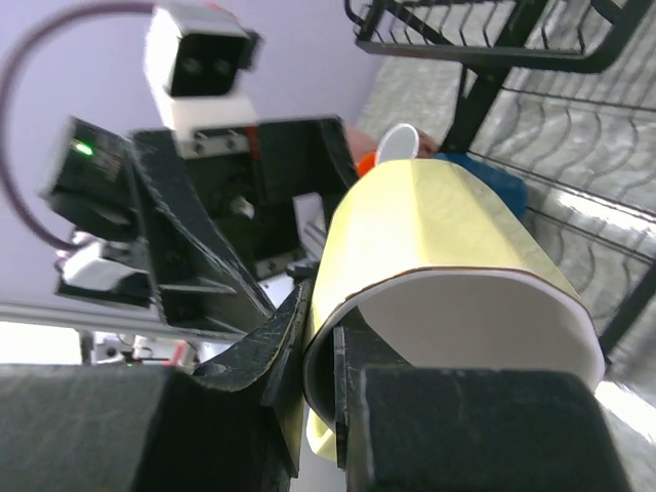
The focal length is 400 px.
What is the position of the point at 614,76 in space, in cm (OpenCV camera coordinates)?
(30.3, -18.3, 43.3)

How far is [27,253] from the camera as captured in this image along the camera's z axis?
0.69 metres

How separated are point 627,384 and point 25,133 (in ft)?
2.81

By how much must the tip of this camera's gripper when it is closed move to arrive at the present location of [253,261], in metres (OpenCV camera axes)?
(-0.045, -0.008, 0.099)

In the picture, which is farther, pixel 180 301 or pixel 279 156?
pixel 279 156

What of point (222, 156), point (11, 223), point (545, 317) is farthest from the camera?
point (11, 223)

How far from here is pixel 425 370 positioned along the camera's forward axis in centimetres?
3.4

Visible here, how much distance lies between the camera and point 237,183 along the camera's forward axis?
9.47 inches

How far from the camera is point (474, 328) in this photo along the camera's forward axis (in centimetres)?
15.4

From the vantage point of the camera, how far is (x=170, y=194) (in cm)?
18.7

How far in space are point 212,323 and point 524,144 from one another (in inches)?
18.05

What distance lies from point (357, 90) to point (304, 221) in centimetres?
30.4

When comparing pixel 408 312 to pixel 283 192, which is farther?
pixel 283 192

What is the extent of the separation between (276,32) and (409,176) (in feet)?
2.28

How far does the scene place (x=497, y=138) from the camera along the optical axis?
54.3 centimetres

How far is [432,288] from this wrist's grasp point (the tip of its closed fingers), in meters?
0.04

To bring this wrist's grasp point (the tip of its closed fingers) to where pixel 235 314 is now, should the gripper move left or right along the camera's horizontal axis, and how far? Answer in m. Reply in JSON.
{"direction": "left", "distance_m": 0.042}

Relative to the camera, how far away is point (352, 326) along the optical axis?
0.330ft

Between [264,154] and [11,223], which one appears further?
[11,223]

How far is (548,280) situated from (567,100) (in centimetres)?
46.3

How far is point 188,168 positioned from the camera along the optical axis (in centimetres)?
21.9

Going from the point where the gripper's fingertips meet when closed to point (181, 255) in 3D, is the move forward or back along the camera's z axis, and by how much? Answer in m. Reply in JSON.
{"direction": "forward", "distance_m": 0.057}

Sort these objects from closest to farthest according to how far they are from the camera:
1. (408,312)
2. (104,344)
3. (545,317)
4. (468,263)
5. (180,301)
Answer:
1. (468,263)
2. (545,317)
3. (408,312)
4. (180,301)
5. (104,344)

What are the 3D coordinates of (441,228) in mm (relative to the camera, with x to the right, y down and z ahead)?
(31, -5, 119)

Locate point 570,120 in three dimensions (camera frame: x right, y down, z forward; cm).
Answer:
(27.1, -14.3, 46.2)

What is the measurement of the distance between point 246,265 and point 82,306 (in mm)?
665

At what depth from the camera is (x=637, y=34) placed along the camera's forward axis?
42.4 cm
